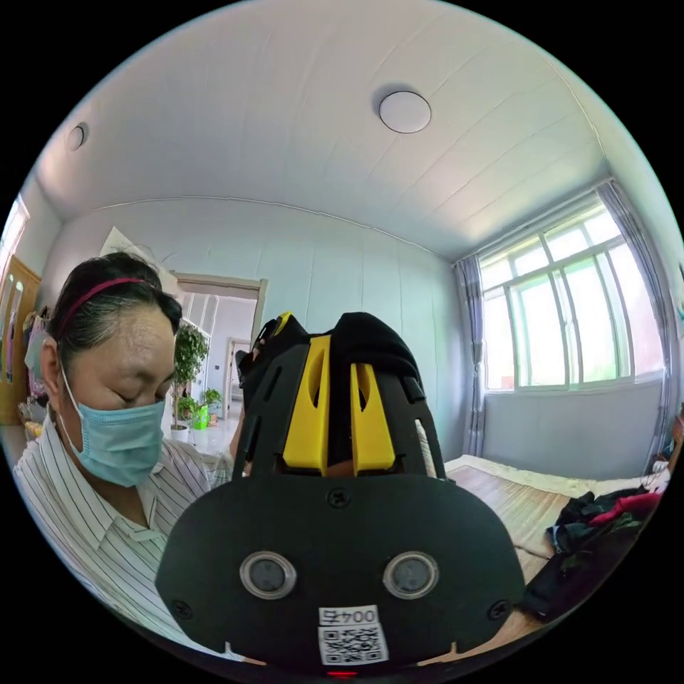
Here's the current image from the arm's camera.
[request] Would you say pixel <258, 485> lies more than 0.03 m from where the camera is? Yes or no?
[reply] yes
